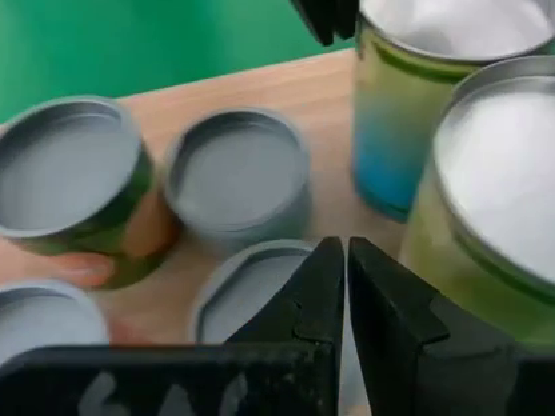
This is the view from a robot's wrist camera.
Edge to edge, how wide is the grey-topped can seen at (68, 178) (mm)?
80

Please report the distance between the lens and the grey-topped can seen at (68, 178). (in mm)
163

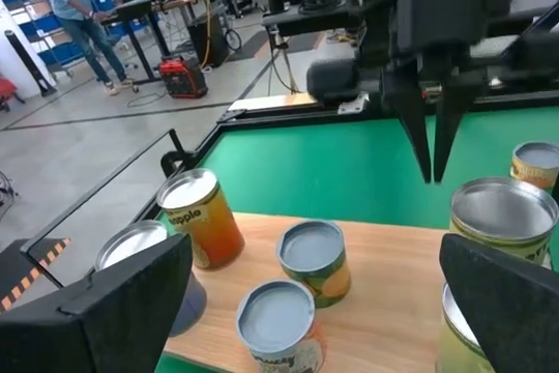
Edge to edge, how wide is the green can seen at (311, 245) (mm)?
54

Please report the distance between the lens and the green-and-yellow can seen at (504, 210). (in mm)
237

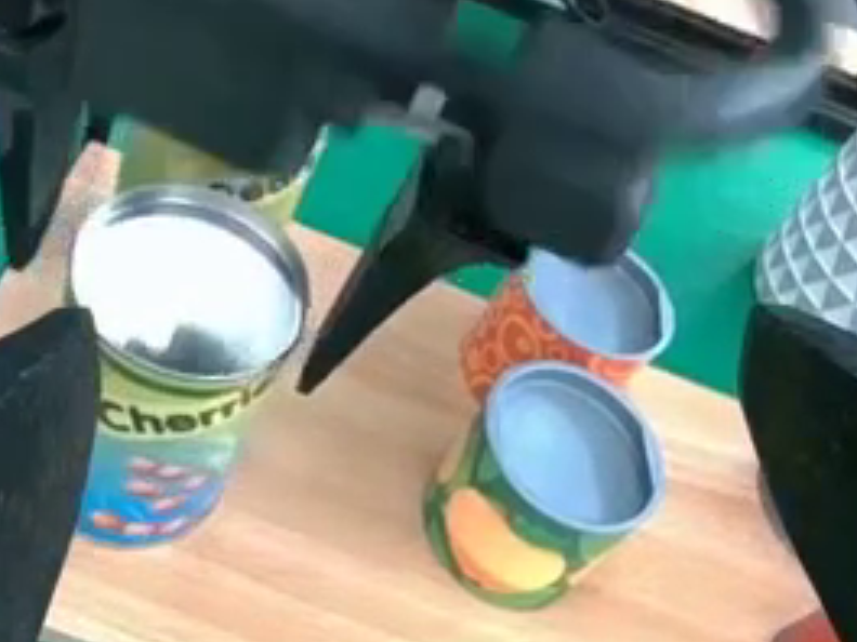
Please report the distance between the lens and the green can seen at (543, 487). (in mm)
341

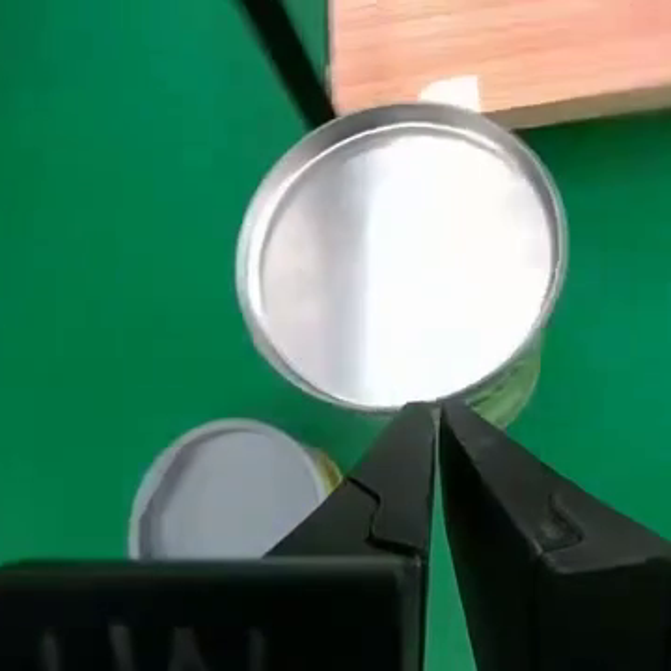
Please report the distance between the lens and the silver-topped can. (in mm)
130

